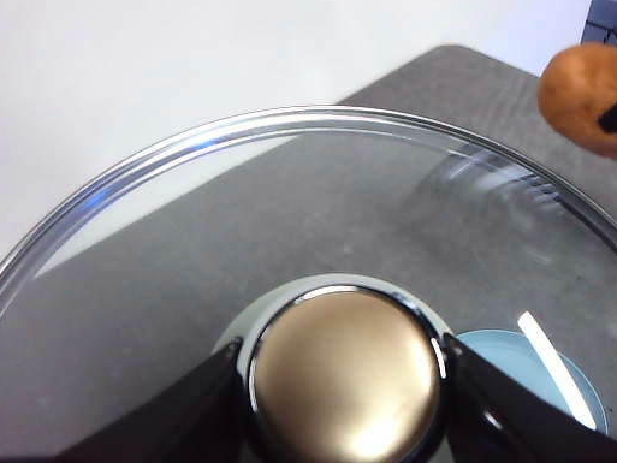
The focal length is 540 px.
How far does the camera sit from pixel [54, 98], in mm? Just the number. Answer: 683
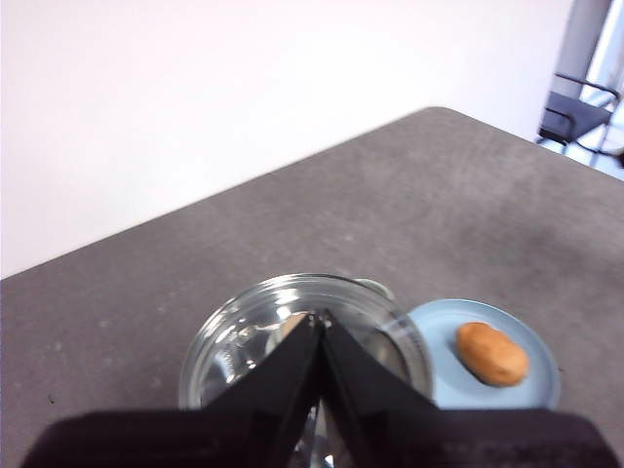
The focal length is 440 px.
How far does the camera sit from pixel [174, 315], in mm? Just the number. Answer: 658
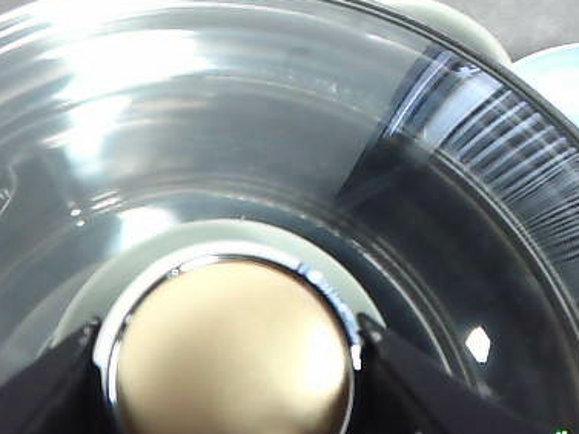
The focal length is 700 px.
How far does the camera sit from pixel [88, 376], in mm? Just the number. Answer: 114
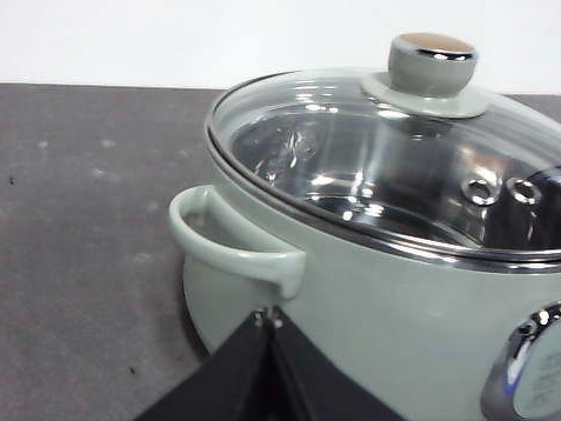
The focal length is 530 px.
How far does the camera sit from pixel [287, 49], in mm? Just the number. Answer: 832
